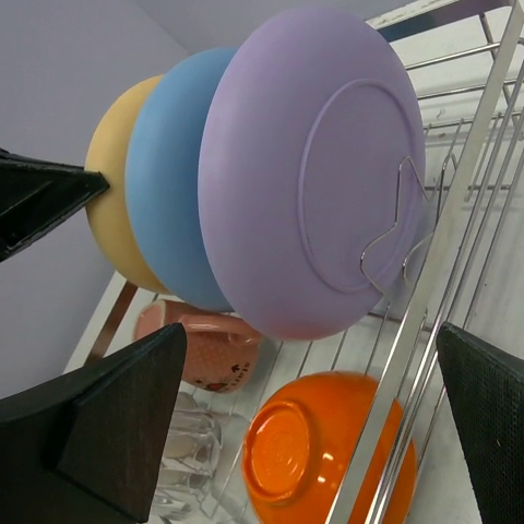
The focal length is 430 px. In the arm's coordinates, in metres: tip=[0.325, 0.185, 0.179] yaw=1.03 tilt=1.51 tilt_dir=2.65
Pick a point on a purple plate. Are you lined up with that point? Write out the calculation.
Purple plate: at (314, 122)
Spot straight below the gripper: (399, 371)
Offset right in the image ≈ 0.006 m (measured in the arm's xy plane; from this camera angle, the point appears left of the landing spot)
Offset up in the image ≈ 0.103 m
Image right, in the arm's axes = (cos(yaw), sin(yaw)) = (cos(1.03), sin(1.03)) = (0.515, 0.857)
Image up, in the arm's axes = (-sin(yaw), cos(yaw)) = (-0.857, 0.515)
Move = offset right · image right + offset up · image up = 0.006 · (0.515, 0.857) + 0.103 · (-0.857, 0.515) = (-0.085, 0.058) m
Target = tip + move = (0.325, 0.185) + (-0.085, 0.058) = (0.240, 0.243) m
Length of the move = √((-0.085)² + 0.058²) = 0.103 m
Lined up (within 0.02 m)? 0.103 ≥ 0.02, so no
